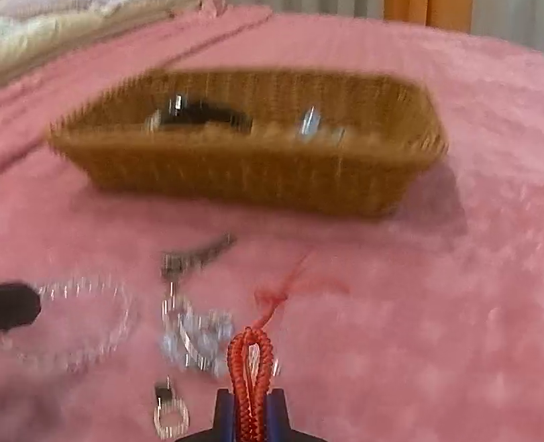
What's the range from the camera to the hair clip seen at [196, 259]? 23.8 centimeters.
Give me the depth of the pendant seen at [169, 413]. 15.4 centimeters.
What's nearer the camera in this picture, pixel [239, 406] or pixel [117, 375]? Pixel [239, 406].
closer one? pixel [444, 432] / pixel [27, 185] Pixel [444, 432].
